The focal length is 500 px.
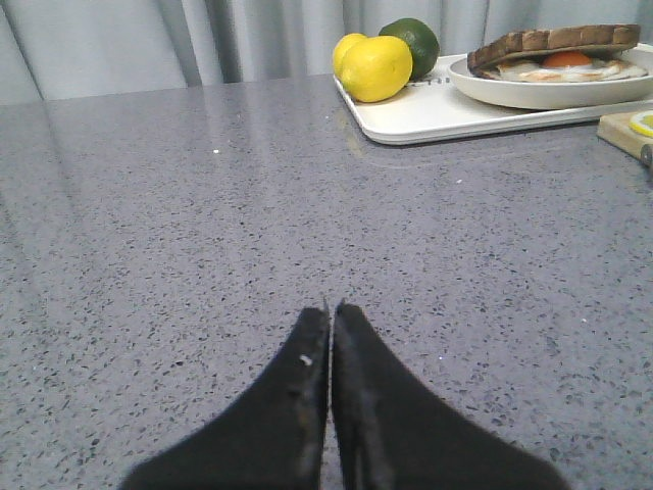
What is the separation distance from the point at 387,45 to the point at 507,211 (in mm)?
282

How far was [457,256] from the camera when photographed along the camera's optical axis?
9.97 inches

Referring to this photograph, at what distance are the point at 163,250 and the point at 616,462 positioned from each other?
0.776 feet

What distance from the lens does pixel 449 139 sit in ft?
1.353

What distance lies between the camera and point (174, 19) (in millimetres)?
653

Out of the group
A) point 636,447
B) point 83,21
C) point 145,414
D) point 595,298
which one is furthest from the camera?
point 83,21

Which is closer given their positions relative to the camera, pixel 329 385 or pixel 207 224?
pixel 329 385

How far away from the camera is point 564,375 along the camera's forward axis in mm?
185

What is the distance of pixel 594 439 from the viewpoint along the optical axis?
0.161 metres

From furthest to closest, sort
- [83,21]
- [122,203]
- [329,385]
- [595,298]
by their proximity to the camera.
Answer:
[83,21] > [122,203] > [595,298] > [329,385]

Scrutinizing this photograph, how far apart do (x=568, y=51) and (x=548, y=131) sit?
11.8cm

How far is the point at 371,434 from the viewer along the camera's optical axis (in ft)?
0.229

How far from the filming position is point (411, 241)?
0.888 feet

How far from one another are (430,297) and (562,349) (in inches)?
2.26

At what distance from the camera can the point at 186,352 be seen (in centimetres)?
21.3

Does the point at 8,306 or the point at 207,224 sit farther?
the point at 207,224

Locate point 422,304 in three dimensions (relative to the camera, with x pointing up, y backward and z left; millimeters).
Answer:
(-37, -225, -43)

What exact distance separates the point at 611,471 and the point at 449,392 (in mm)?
53

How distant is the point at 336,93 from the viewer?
58.2 cm

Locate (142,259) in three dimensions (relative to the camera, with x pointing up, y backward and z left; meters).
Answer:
(-0.021, -0.285, 0.105)

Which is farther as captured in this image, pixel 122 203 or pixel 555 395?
pixel 122 203

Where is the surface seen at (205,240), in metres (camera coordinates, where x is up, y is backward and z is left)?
(-0.011, -0.298, 0.072)

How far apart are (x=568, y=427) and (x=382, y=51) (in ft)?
1.350
